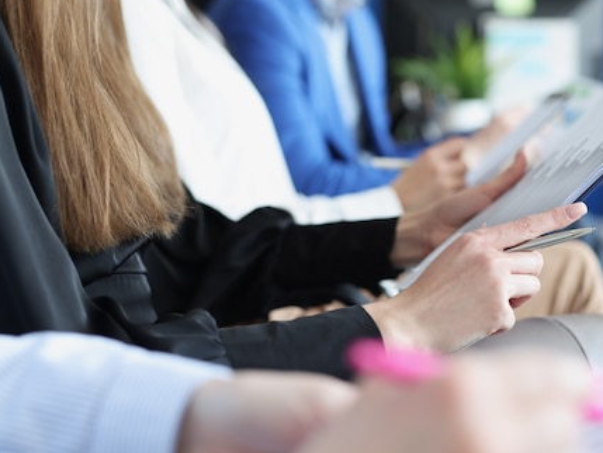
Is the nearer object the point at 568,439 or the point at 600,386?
the point at 568,439

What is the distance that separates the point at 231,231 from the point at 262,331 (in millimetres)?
459

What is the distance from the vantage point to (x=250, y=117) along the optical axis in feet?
5.10

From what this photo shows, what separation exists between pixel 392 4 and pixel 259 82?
2.88 ft

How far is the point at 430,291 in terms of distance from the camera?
92cm

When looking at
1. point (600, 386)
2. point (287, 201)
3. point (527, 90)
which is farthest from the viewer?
point (527, 90)

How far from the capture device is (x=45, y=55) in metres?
0.96

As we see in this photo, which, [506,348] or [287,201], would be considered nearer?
[506,348]

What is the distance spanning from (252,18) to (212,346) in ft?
5.08

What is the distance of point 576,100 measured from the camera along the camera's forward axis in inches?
97.0

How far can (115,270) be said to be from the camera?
1069 mm

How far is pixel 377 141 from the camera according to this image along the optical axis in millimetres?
2748

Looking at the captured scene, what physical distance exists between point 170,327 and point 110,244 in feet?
0.61

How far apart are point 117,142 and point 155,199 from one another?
0.09m

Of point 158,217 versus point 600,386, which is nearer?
point 600,386

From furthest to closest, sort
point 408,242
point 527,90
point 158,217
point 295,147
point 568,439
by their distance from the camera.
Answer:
point 527,90, point 295,147, point 408,242, point 158,217, point 568,439

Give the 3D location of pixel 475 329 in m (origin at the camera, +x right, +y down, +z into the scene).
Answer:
(0.15, 0.09, 0.90)

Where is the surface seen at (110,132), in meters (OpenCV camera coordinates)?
(-0.18, -0.09, 1.02)

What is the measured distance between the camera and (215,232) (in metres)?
1.35

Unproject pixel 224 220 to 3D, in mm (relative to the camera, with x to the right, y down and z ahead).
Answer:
(-98, -8, 1352)

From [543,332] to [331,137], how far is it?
1408 mm

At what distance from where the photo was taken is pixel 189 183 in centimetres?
134

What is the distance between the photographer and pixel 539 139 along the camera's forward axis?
1.75 m
